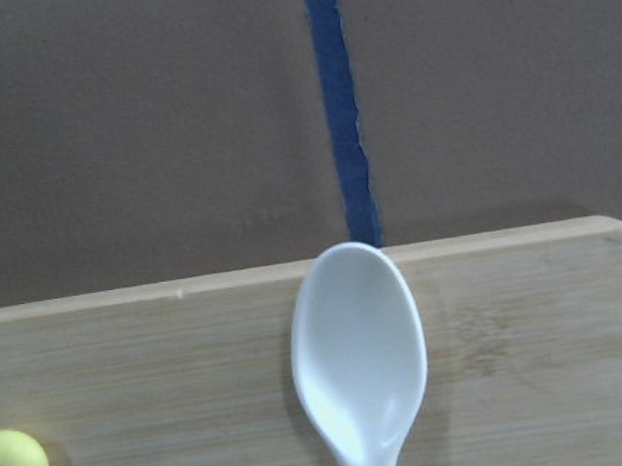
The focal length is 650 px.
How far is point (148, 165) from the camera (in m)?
0.187
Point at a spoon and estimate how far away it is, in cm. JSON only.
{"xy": [360, 348], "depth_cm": 16.0}
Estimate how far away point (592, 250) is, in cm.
16.6
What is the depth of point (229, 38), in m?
0.185
